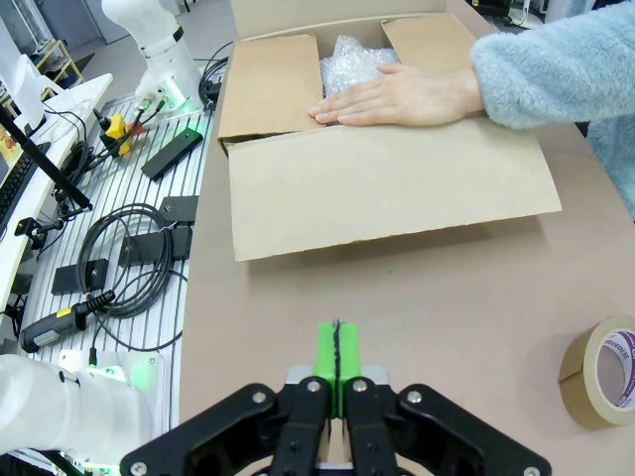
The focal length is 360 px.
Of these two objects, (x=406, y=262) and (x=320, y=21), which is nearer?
(x=406, y=262)

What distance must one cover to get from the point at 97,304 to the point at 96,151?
49.8 centimetres

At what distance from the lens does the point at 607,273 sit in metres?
0.324

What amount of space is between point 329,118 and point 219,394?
0.308m

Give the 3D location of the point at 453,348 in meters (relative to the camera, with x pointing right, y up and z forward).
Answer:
(0.133, -0.099, 0.320)

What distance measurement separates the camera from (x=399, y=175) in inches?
12.21

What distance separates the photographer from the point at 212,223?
0.437 metres

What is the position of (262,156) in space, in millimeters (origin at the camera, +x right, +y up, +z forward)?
(-56, 92, 345)

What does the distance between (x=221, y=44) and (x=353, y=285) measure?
2.907 meters

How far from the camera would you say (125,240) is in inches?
24.51

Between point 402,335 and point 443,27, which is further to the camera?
point 443,27

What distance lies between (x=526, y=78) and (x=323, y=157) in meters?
0.216

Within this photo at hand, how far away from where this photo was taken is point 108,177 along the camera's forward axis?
752mm

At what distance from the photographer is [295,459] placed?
74 mm

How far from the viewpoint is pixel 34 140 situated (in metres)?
0.826

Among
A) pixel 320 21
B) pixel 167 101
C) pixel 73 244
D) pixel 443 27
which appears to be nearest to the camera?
pixel 443 27

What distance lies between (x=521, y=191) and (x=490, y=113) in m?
0.085

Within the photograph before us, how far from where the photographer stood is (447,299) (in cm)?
34.6

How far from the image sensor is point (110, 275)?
601mm

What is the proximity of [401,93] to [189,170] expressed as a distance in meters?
0.524

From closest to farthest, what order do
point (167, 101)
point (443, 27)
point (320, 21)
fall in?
point (443, 27) → point (320, 21) → point (167, 101)

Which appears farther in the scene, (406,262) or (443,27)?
(443,27)

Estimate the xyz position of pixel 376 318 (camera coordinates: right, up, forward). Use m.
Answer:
(0.058, -0.071, 0.347)
